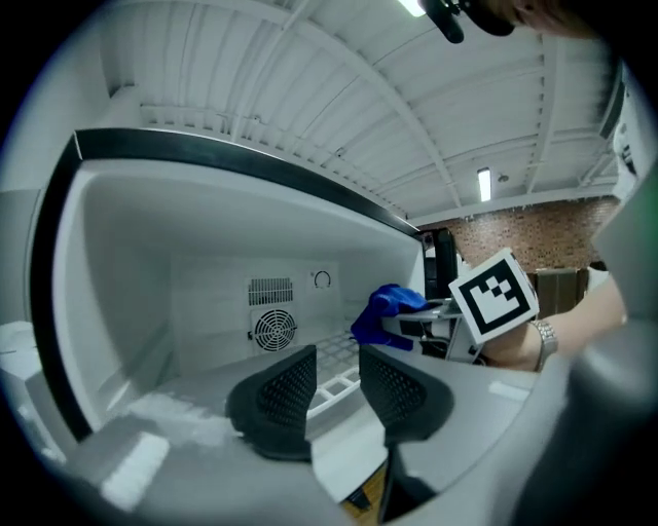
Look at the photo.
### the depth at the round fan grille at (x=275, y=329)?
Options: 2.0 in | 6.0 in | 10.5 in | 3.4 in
10.5 in

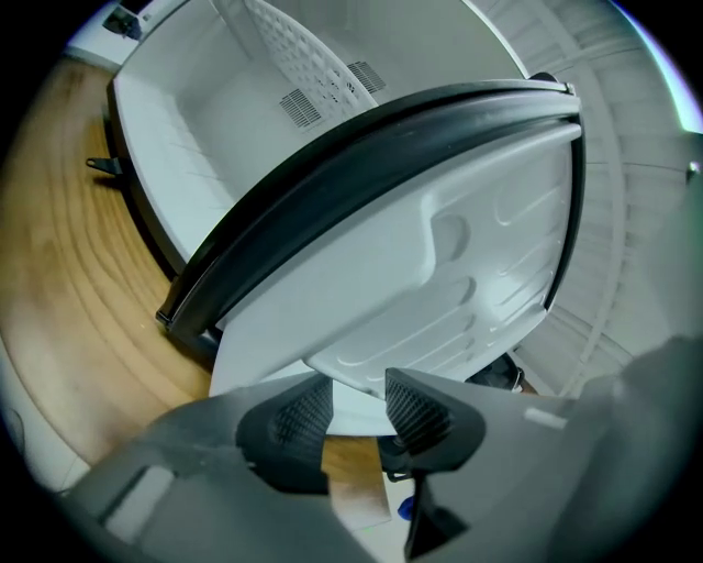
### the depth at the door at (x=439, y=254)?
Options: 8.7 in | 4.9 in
4.9 in

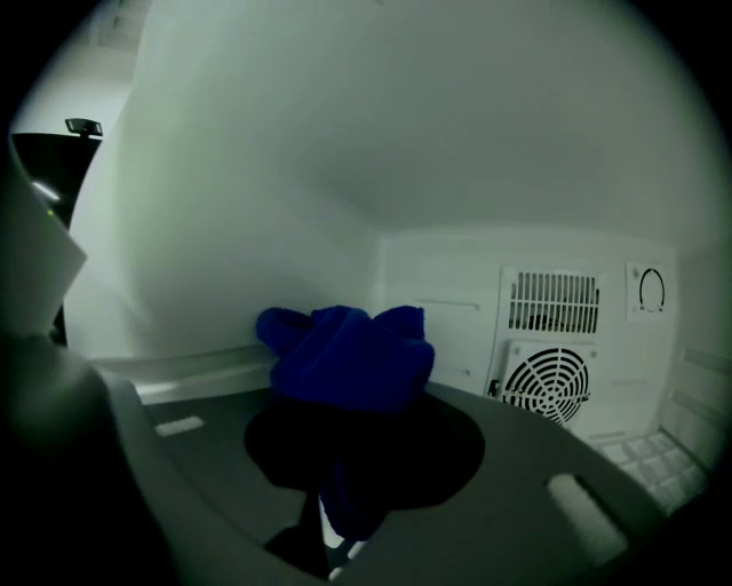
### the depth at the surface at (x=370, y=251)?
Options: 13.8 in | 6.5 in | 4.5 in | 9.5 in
6.5 in

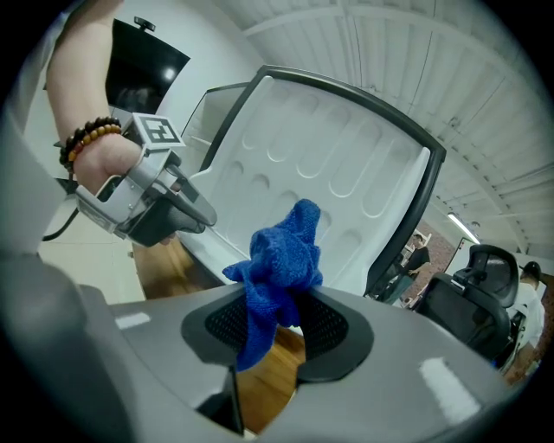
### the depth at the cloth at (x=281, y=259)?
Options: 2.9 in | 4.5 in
2.9 in

